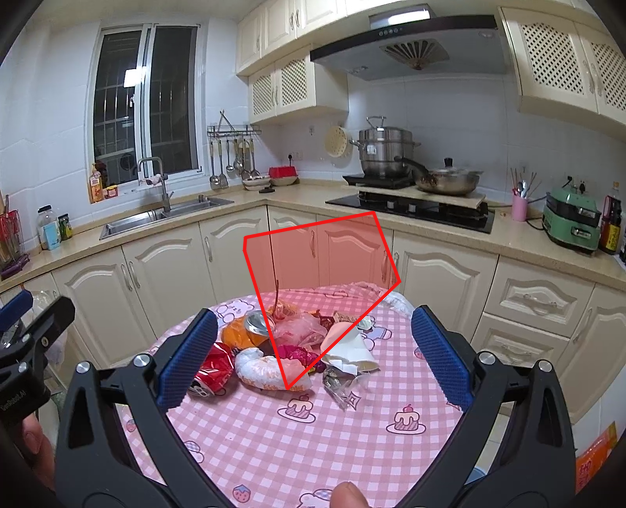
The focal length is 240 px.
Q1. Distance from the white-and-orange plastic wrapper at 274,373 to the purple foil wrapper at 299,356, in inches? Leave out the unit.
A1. 2.2

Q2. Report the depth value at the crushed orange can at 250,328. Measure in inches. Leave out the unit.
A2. 14.3

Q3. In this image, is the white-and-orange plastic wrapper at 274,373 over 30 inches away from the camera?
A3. no

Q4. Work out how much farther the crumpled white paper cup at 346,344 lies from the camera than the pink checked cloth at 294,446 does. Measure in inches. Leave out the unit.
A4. 5.6

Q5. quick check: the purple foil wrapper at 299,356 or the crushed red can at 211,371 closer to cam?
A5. crushed red can

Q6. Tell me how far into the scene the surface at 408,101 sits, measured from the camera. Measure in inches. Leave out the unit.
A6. 45.6

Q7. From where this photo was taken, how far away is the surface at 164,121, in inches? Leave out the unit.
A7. 53.7

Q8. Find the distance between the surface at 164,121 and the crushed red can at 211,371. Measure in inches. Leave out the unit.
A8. 70.6

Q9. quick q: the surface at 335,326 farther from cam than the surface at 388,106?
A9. no

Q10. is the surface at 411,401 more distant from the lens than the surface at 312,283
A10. no

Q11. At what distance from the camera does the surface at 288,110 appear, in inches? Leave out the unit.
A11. 56.2

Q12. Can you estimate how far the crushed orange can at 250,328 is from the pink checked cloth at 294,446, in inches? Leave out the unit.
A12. 7.8

